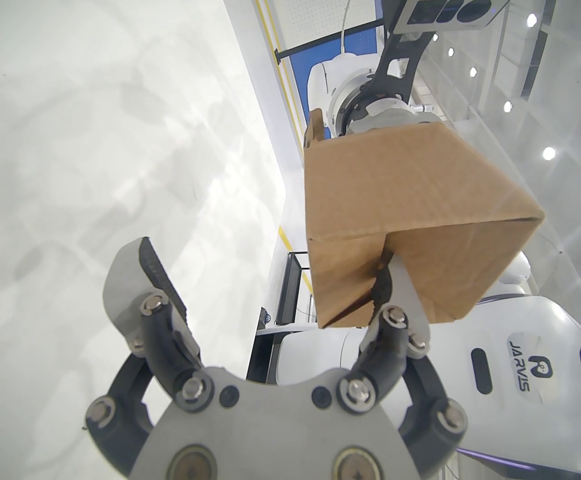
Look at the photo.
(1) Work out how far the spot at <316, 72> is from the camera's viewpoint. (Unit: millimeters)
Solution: approximately 264 mm
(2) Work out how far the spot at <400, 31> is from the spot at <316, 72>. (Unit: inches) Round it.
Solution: approximately 7 in
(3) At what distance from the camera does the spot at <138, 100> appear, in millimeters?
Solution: approximately 220 mm
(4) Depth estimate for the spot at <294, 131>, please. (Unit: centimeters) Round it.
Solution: approximately 295 cm
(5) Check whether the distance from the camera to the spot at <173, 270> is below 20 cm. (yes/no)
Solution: no
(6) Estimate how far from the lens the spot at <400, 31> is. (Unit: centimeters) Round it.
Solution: approximately 12 cm
